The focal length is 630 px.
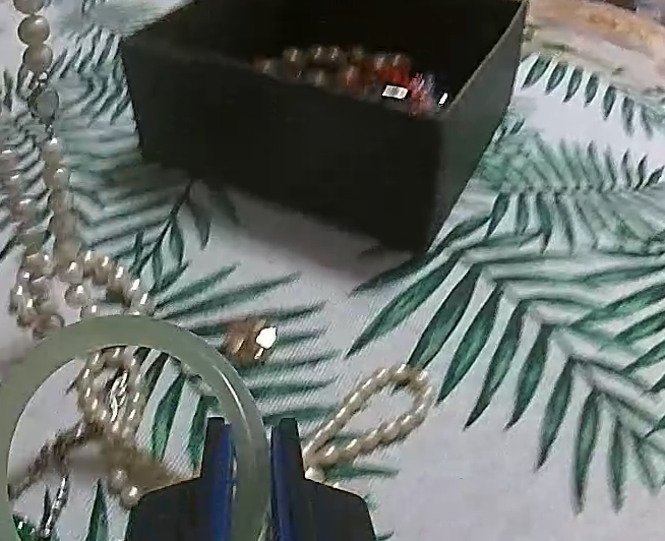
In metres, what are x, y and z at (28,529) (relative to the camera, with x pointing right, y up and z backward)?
(-0.077, -0.068, -0.139)

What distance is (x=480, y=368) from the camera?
0.185m

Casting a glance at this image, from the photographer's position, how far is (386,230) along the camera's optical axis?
215 millimetres

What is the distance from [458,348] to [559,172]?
11.4 centimetres

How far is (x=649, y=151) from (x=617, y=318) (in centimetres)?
12.3

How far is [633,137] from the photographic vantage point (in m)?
0.285

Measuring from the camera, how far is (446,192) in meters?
0.209

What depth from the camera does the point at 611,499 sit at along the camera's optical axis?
0.153 meters

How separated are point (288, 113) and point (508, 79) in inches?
4.47

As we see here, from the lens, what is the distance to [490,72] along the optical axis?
0.216 meters

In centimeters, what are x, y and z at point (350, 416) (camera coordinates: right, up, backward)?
(0.5, -4.0, -17.1)

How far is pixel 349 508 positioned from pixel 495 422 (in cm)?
8.9

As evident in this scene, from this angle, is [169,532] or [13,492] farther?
[13,492]

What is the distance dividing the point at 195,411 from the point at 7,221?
0.401ft

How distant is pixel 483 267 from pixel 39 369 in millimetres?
148

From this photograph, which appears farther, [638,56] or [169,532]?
[638,56]

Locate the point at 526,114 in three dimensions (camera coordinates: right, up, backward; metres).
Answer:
(0.096, 0.076, -0.292)

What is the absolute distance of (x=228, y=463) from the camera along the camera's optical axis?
10.4 centimetres

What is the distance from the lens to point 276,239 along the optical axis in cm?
22.2

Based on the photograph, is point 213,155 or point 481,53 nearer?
point 213,155

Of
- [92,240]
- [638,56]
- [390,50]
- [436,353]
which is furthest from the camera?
[638,56]

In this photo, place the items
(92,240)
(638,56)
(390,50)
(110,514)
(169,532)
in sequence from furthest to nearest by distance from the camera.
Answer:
(638,56) → (390,50) → (92,240) → (110,514) → (169,532)

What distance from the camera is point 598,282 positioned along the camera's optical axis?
0.212 m
